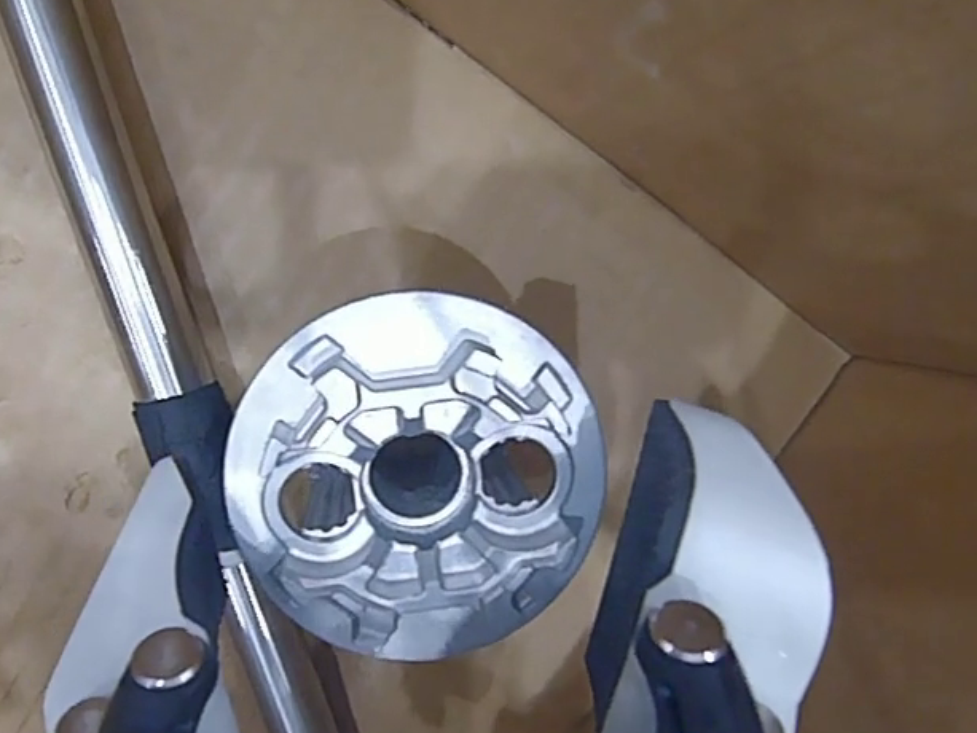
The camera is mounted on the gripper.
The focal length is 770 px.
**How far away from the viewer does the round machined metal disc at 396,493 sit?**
about 4.7 in

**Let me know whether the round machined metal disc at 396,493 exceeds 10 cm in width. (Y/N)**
N

